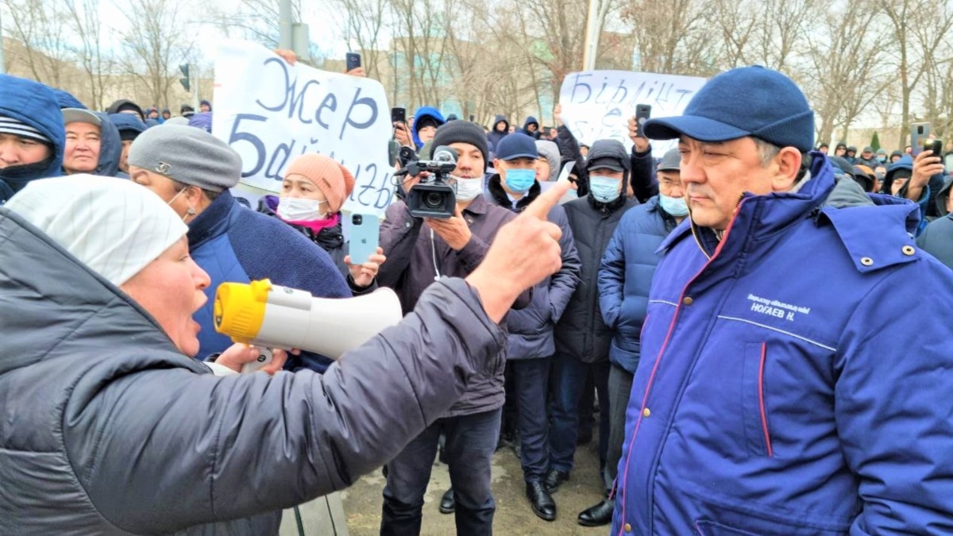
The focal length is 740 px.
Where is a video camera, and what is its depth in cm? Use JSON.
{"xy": [434, 185], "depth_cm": 174.5}
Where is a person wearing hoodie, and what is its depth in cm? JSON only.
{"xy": [586, 319], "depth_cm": 279.0}
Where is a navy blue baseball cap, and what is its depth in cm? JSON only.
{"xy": [743, 112], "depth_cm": 133.2}
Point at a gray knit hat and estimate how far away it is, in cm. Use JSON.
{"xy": [187, 156], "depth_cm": 166.9}
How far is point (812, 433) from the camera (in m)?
1.230
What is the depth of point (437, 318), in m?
0.994
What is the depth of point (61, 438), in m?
0.903
